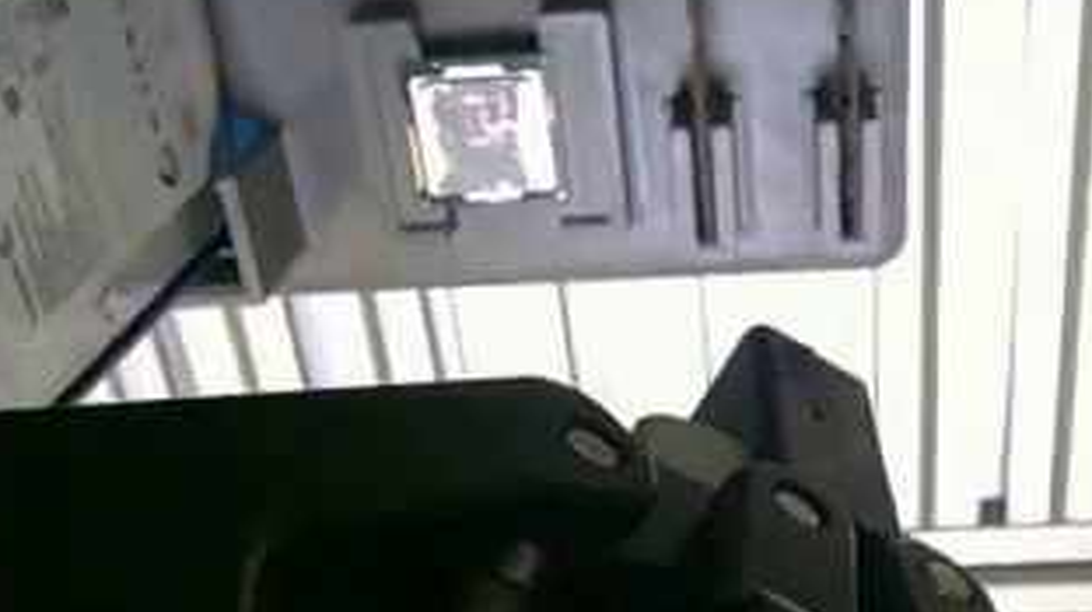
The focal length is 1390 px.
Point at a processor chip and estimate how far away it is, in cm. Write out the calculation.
Position in the image: (481, 120)
Edges: (476, 64), (492, 203)
Apparent size = sqrt((492 - 476)^2 + (203 - 64)^2) = 140 px
Physical size ≈ 3.4 cm
Depth = focal length * physical size / apparent size = 1390 * 3.4 / 140 = 33.8 cm
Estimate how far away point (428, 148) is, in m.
0.343
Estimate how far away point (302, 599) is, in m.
0.091
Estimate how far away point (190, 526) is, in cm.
8.2
